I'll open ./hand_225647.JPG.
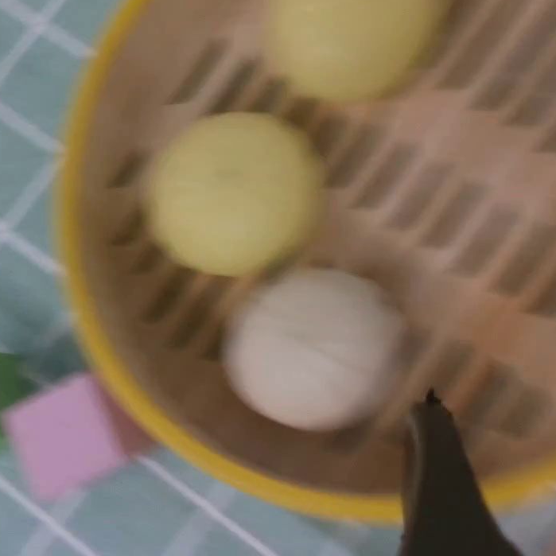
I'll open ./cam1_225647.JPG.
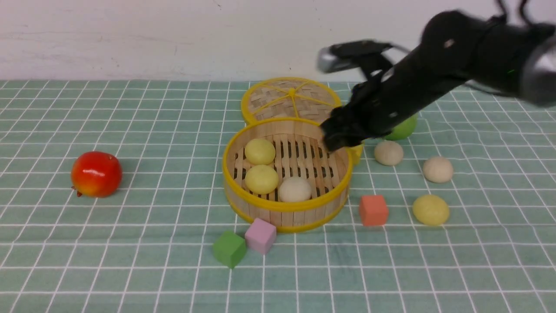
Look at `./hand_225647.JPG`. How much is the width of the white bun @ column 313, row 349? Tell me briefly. My estimate is 5.5 cm.
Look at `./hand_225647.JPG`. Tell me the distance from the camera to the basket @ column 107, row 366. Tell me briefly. I'd say 22.7 cm.
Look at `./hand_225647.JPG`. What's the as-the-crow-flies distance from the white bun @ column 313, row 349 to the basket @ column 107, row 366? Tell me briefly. About 6.5 cm, straight-line.
